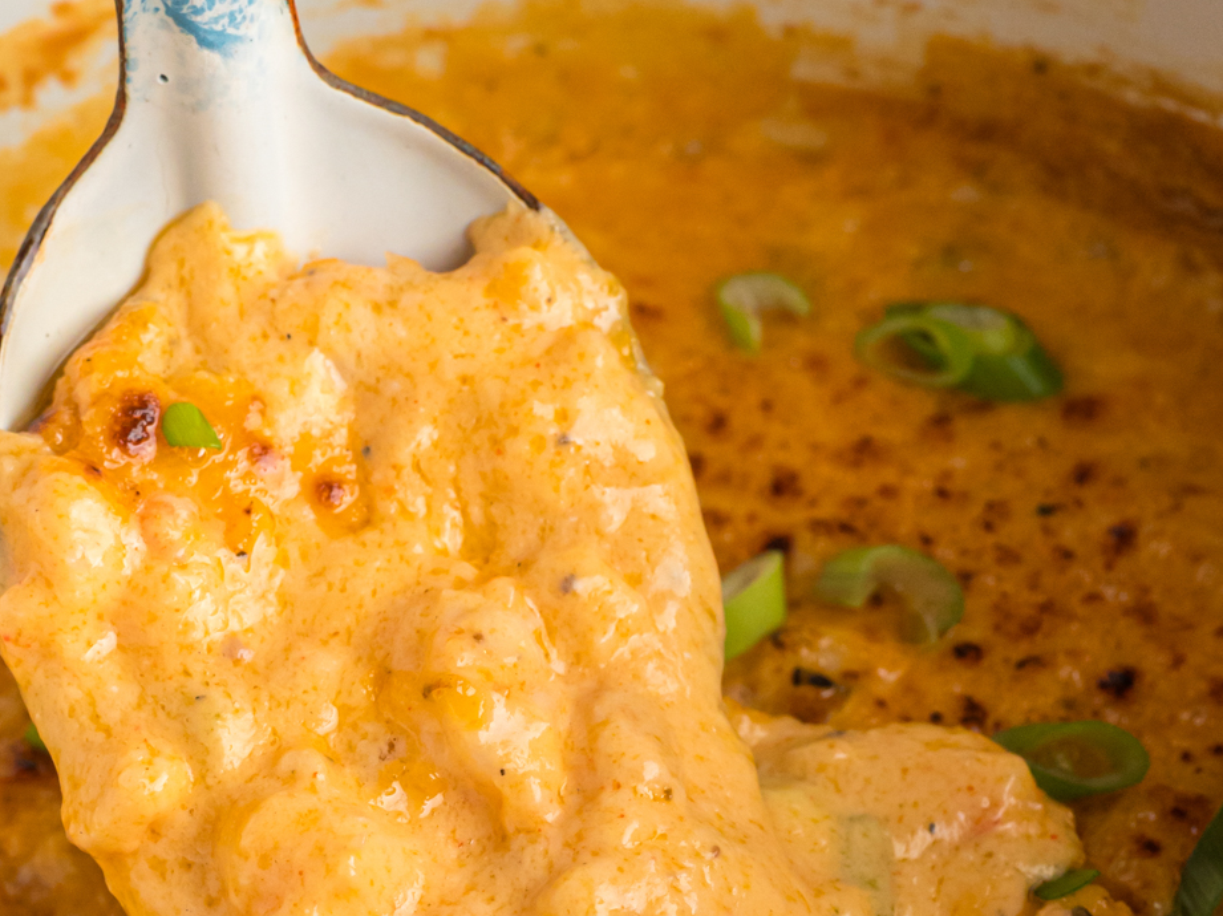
1. Let me know the depth of the green onion ring at 960,351.
11.5 in, roughly.
2. Q: distance between the green onion ring at 960,351 and point 1193,122?
I'd say 1.3 in.
3. Work out how far point 276,359 is from the camera's viewpoint.
10.0 in, roughly.
4. Estimate how far from the lens point 1029,721 is.
Maybe 10.7 in.
